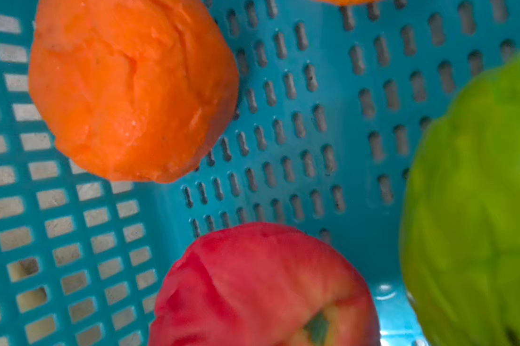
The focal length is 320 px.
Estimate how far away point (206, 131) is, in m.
0.12
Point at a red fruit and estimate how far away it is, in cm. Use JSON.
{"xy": [264, 323], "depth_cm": 7.6}
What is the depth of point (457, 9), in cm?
10.3
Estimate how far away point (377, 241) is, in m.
0.12
